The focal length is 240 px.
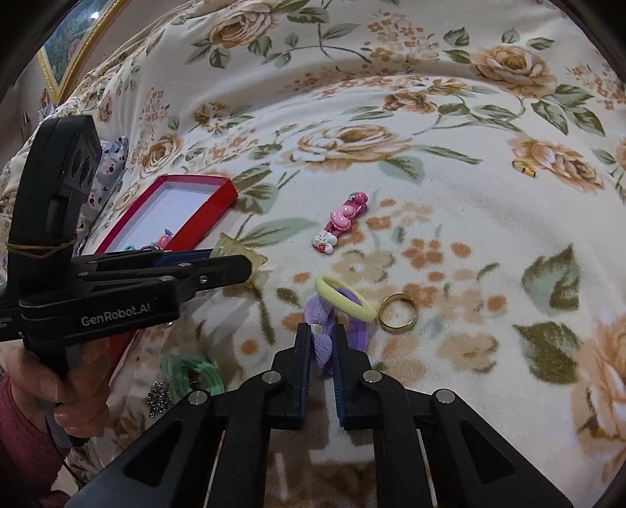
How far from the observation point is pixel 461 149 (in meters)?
0.201

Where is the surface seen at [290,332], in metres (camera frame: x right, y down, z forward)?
(-0.017, 0.040, 0.144)

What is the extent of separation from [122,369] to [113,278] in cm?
15.0

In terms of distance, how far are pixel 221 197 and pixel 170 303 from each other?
0.191 m

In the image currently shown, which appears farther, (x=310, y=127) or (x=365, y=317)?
(x=310, y=127)

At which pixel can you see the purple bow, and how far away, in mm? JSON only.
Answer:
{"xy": [327, 344], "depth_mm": 110}

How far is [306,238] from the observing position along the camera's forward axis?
19.0cm

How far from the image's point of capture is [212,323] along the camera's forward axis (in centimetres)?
16.5

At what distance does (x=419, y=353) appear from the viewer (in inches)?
4.44

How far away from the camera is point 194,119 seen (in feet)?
1.499

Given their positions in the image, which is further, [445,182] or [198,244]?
[198,244]

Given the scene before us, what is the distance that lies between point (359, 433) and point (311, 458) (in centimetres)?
2.7

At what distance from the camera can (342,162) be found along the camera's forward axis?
23.4cm

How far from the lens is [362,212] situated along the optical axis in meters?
0.188

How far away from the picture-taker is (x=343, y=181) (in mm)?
216

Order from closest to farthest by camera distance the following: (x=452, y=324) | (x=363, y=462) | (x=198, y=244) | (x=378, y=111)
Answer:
(x=363, y=462) → (x=452, y=324) → (x=198, y=244) → (x=378, y=111)

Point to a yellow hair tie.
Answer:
[344,298]

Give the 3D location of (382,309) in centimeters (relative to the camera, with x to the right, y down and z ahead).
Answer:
(3.8, 2.4, 13.5)

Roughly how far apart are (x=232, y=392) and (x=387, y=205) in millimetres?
168

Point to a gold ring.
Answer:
(398, 313)
